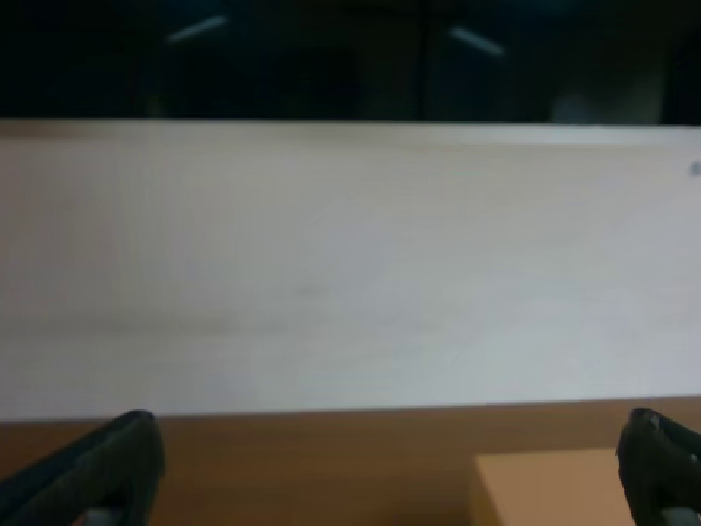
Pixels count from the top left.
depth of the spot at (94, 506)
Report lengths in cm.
8.0
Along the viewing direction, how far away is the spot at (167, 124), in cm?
59.2
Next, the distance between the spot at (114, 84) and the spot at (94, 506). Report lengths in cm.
60.6
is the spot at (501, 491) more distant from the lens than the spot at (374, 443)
no
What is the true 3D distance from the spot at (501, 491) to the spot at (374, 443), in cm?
27.4
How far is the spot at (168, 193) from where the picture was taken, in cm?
60.8
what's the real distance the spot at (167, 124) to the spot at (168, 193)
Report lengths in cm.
8.2
